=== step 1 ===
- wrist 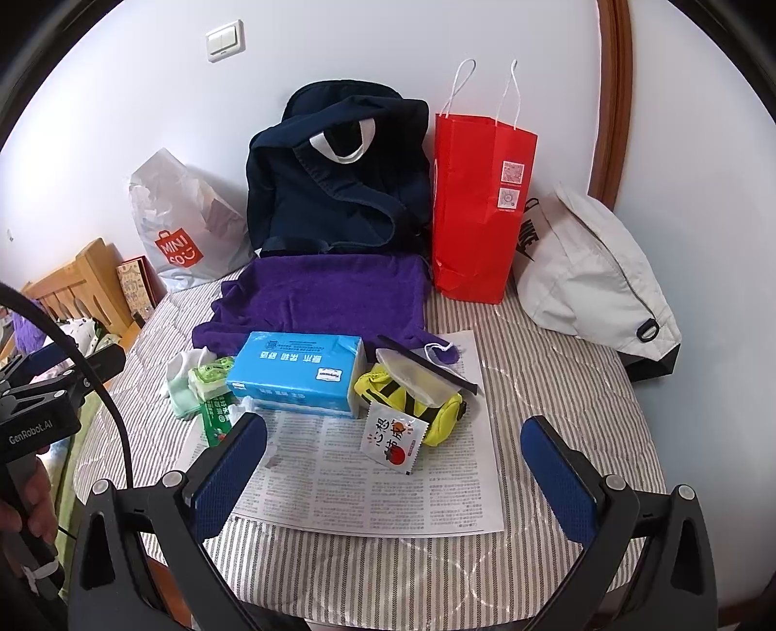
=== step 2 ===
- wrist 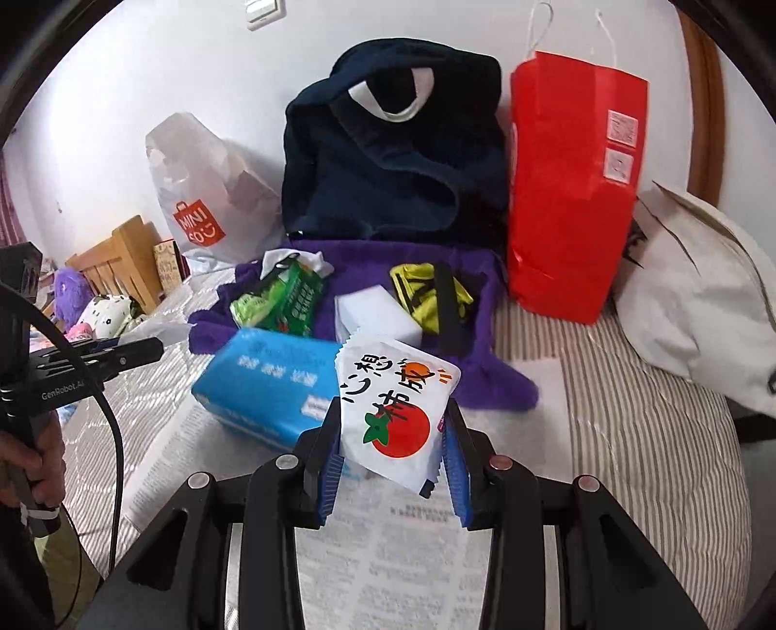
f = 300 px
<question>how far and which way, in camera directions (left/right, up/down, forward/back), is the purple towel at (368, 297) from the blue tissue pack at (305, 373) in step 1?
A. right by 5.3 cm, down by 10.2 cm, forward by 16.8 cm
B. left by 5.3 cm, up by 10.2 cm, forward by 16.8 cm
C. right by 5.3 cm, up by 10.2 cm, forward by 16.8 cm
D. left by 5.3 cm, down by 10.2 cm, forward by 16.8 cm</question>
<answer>C.</answer>
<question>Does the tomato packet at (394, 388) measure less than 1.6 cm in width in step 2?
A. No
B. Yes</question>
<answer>A.</answer>
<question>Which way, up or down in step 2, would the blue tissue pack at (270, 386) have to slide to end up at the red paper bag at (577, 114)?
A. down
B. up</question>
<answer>B.</answer>
